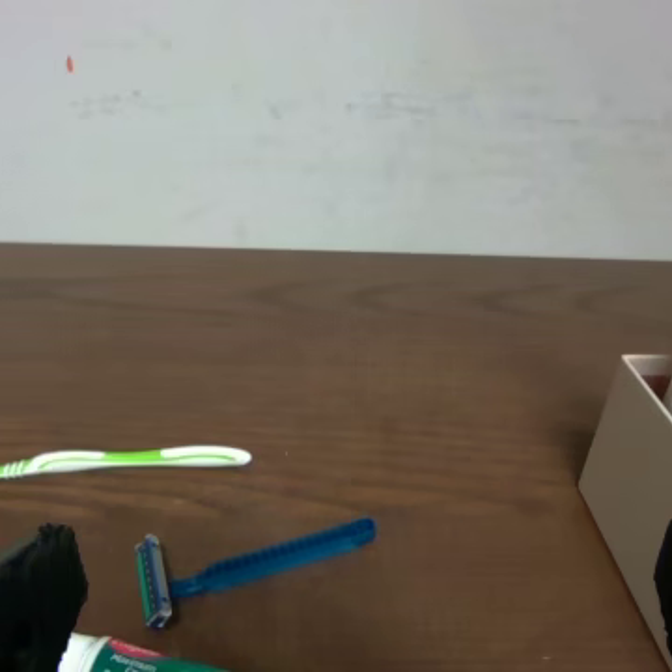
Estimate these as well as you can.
Input: To aim at the blue razor, must I shift up or down in what my camera sees?
(1) up
(2) down
Output: 2
Input: Left/right offset of the blue razor with respect to the end effector?
(1) right: 5.8 centimeters
(2) left: 5.8 centimeters
Output: 2
Input: For this image, determine the depth of the blue razor.
(1) 52.2 centimeters
(2) 15.9 centimeters
(3) 28.8 centimeters
(4) 8.8 centimeters
Output: 3
